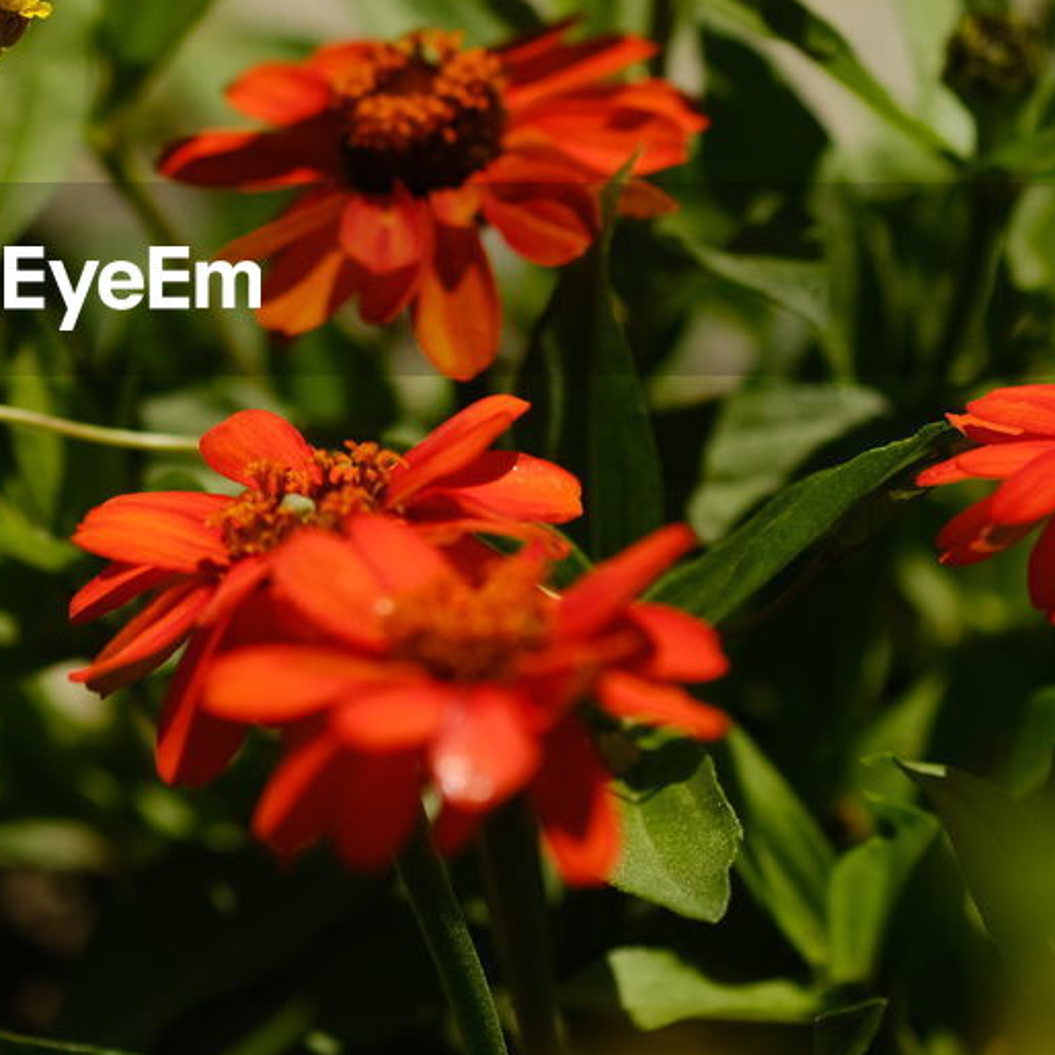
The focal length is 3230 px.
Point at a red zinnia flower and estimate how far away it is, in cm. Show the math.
Pixel: (436, 173)
Edge pixels: (167, 173), (702, 122)
Apparent size = sqrt((702 - 167)^2 + (173 - 122)^2) = 537 px
Physical size: about 5.6 cm
Depth = focal length * physical size / apparent size = 3230 * 5.6 / 537 = 33.7 cm
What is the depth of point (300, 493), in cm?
27.6
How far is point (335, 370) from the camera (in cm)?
41.0
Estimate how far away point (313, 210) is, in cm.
33.3
